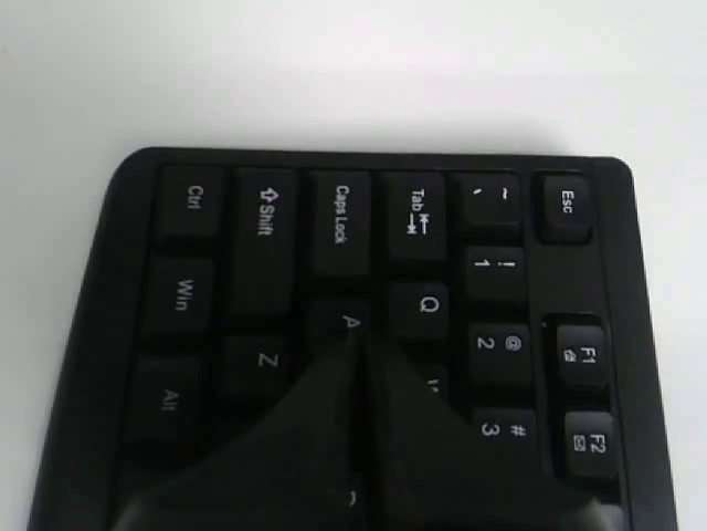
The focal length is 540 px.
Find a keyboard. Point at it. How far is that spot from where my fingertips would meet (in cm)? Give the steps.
Where the fingertips would meet: pixel (360, 396), depth ≈ 12.0 cm
Keyboard: pixel (497, 264), depth ≈ 13.5 cm
Ahead = object depth − fingertip depth = 13.5 − 12.0 = 1.5 cm
Right of the fingertips ≈ 3.4 cm
Down from the fingertips ≈ -2.8 cm
Distance = √(ahead² + right² + down²) = √(1.5² + 3.4² + (-2.8)²) = 4.7 cm
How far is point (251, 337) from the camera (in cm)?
12.9
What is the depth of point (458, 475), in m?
0.061
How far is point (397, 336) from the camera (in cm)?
12.9
